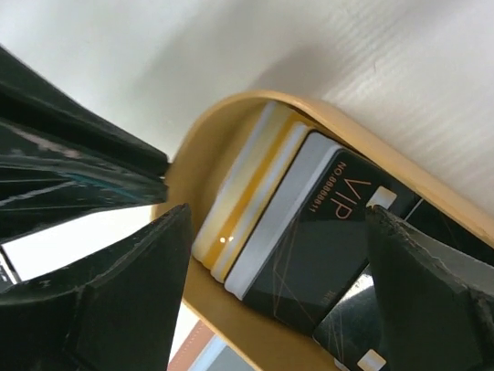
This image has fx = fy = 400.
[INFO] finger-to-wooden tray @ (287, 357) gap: 0.062 meters.
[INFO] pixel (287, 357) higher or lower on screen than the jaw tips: Lower.
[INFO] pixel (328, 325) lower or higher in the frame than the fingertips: Lower.
